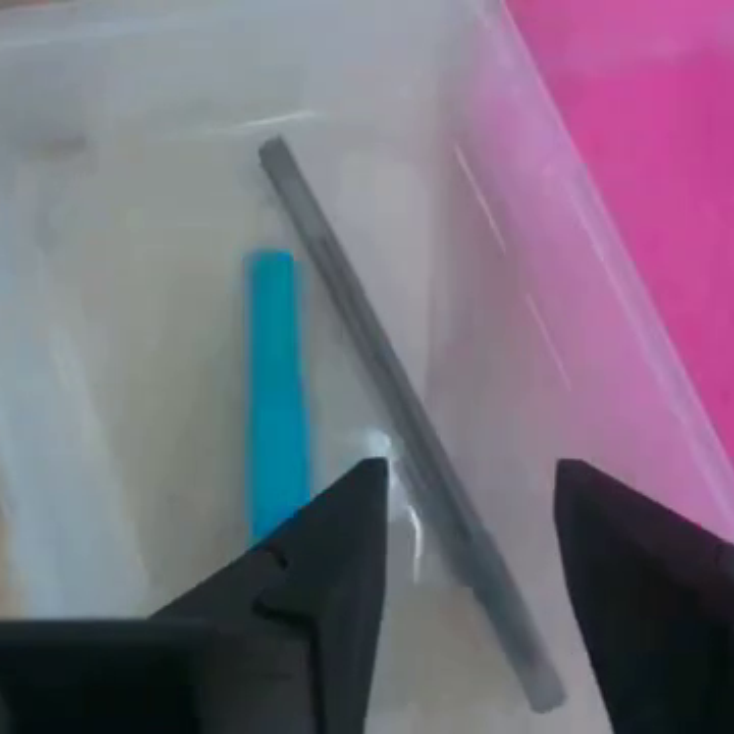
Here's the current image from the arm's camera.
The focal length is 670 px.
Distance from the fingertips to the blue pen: 57 mm.
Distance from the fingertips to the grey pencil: 59 mm.
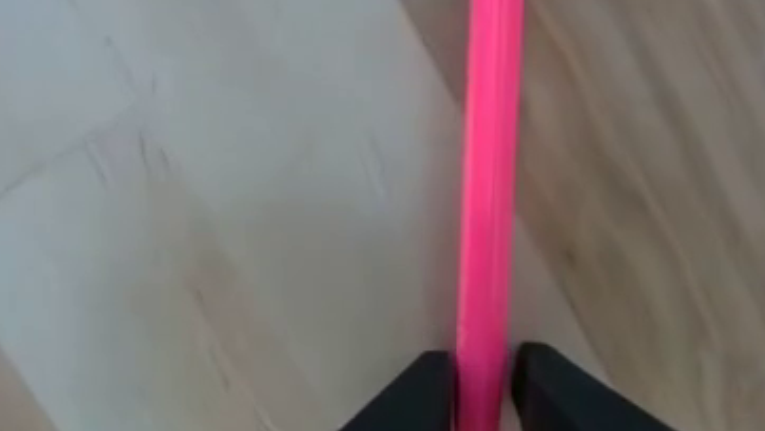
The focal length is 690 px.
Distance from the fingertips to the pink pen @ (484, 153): 41 mm.
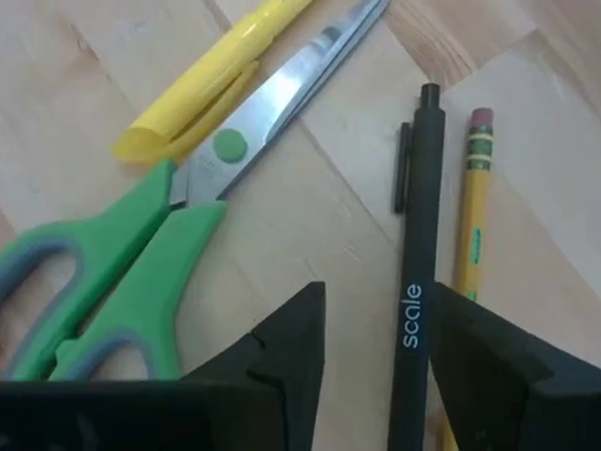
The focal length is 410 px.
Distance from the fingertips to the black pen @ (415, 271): 20 mm.
